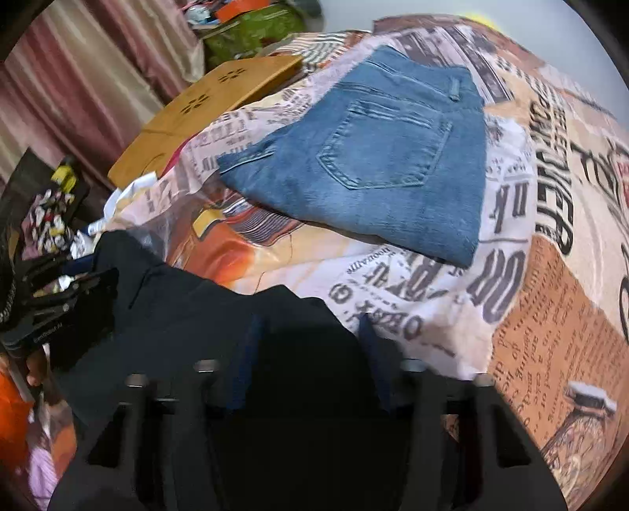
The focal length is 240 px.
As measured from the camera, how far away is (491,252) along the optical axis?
126 mm

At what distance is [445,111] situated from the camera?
198 mm

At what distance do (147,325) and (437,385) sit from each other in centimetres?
18.5

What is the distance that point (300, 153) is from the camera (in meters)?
0.22

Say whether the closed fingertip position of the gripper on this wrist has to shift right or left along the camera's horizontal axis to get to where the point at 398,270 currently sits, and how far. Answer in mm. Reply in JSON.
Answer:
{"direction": "right", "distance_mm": 58}

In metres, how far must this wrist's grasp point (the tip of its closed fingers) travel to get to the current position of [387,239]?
0.08

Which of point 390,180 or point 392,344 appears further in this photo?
point 390,180

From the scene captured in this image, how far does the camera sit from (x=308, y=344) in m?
0.12

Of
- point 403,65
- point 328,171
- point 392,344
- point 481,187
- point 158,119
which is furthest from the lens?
point 158,119

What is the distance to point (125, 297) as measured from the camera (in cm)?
16.7

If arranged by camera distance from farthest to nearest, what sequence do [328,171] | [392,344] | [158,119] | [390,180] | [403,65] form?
[158,119], [403,65], [328,171], [390,180], [392,344]

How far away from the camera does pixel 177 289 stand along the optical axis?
0.16 m

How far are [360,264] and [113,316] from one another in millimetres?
215

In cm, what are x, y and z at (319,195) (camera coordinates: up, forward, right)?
(5.4, 19.4, 0.9)

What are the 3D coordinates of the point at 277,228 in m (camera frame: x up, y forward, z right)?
(0.030, 0.223, -0.028)

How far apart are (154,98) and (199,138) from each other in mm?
1338

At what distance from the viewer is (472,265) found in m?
0.13

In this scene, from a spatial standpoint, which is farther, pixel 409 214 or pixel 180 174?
pixel 180 174

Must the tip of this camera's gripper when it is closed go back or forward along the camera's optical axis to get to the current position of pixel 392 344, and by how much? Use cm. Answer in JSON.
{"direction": "back", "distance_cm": 4.2}

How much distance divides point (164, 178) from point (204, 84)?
0.49 m

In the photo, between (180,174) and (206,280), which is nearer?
(206,280)

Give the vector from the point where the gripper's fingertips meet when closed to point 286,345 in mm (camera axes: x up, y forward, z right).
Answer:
(-7, -11, -12)

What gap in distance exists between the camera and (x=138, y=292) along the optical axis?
6.59 inches

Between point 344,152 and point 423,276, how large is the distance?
0.14m

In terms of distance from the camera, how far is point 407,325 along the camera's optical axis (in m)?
0.12

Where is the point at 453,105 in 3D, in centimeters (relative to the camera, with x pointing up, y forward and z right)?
(17.5, 19.6, 16.5)

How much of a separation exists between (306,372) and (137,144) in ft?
2.18
